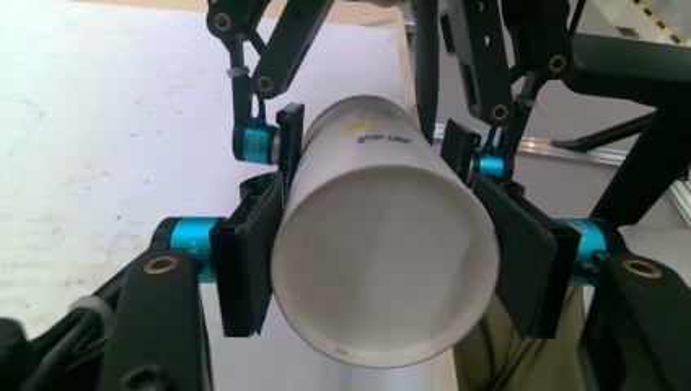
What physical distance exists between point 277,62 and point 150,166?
0.629 feet

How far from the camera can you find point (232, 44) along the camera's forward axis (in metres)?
0.117

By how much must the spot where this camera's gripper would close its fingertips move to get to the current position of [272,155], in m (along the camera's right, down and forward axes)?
(-0.036, -0.022, 0.016)

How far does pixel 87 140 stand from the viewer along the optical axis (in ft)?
0.898

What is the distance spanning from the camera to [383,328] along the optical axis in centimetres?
8.6

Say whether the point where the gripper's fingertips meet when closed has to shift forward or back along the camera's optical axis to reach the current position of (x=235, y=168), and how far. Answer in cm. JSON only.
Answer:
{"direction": "forward", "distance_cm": 15.2}

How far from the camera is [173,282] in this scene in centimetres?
6.4

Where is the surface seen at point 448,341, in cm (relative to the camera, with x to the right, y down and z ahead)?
(2.5, 3.5, 8.5)

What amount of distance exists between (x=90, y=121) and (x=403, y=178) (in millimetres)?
313

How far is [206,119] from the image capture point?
0.981 ft

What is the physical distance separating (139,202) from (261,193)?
18.9 cm

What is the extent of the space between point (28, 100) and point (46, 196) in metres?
0.123

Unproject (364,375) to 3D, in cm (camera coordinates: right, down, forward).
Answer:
(0.9, 9.3, 18.2)

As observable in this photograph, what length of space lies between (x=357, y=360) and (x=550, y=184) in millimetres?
1195

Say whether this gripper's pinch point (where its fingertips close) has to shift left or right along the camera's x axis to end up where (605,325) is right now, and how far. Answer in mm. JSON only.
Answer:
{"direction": "right", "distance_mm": 41}

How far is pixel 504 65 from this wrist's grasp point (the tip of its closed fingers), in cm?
6.6

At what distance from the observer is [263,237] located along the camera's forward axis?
8.5 centimetres

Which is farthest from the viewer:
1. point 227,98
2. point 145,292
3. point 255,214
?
point 227,98

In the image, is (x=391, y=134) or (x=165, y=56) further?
(x=165, y=56)

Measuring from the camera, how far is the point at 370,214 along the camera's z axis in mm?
79

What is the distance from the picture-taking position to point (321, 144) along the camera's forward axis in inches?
4.06

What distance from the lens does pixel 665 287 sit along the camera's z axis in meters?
0.062

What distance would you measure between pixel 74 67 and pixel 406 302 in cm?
39.9

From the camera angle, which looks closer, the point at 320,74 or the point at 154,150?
the point at 154,150

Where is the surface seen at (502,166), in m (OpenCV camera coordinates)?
(0.058, -0.011, 0.130)

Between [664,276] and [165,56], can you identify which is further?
[165,56]

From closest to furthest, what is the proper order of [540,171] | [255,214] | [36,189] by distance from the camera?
[255,214], [36,189], [540,171]
